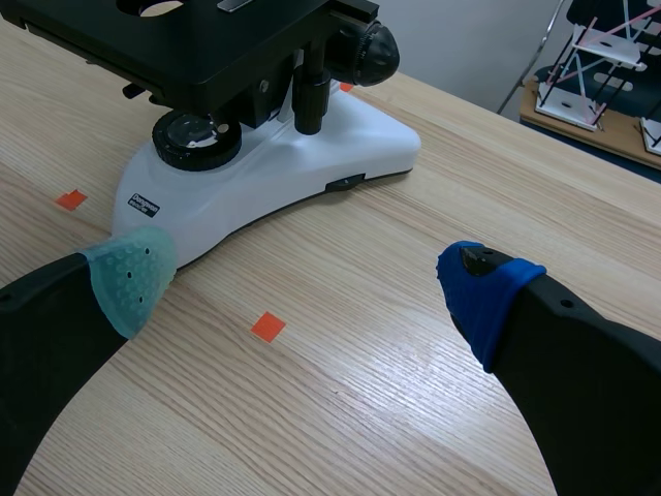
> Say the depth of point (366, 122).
38.1cm.
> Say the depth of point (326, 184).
37.1cm.
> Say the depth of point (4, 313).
7.4cm.
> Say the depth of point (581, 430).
7.5cm.
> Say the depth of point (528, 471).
27.1cm.
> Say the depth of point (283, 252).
35.0cm.
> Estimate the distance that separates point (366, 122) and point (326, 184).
7.1cm.
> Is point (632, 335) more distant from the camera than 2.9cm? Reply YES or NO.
YES.
